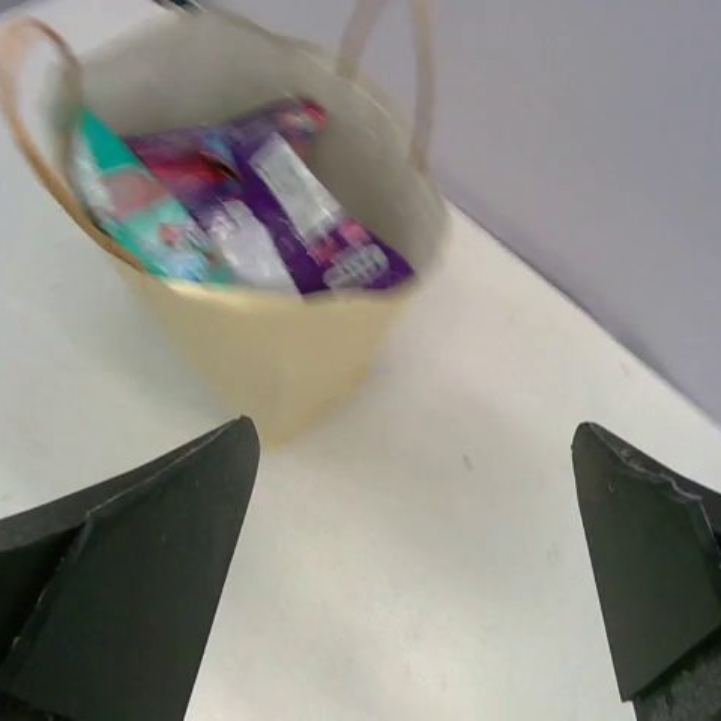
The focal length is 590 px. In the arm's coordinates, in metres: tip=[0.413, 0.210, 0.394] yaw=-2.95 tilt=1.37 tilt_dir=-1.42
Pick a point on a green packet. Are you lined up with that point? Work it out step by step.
Green packet: at (129, 203)
Spot straight below the gripper: (337, 596)
Offset right in the picture ≈ -0.140 m
Offset up in the picture ≈ 0.175 m
Picture right, in the arm's axes = (cos(yaw), sin(yaw)) = (cos(-2.95), sin(-2.95)) = (-0.982, -0.190)
Picture up, in the arm's axes = (-sin(yaw), cos(yaw)) = (0.190, -0.982)
Move = offset right · picture right + offset up · picture up = -0.140 · (-0.982, -0.190) + 0.175 · (0.190, -0.982) = (0.171, -0.145) m
Target = tip + move = (0.413, 0.210) + (0.171, -0.145) = (0.584, 0.065) m
Length of the move = √(0.171² + (-0.145)²) = 0.224 m
Lined up (within 0.02 m)? 0.224 ≥ 0.02, so no
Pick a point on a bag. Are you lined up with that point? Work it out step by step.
Bag: at (283, 356)
Spot straight below the gripper: (337, 596)
Offset right in the picture ≈ -0.052 m
Offset up in the picture ≈ 0.122 m
Picture right, in the arm's axes = (cos(yaw), sin(yaw)) = (cos(-2.95), sin(-2.95)) = (-0.982, -0.190)
Picture up, in the arm's axes = (-sin(yaw), cos(yaw)) = (0.190, -0.982)
Move = offset right · picture right + offset up · picture up = -0.052 · (-0.982, -0.190) + 0.122 · (0.190, -0.982) = (0.074, -0.110) m
Target = tip + move = (0.413, 0.210) + (0.074, -0.110) = (0.487, 0.100) m
Length of the move = √(0.074² + (-0.110)²) = 0.133 m
Lined up (within 0.02 m)? 0.133 ≥ 0.02, so no
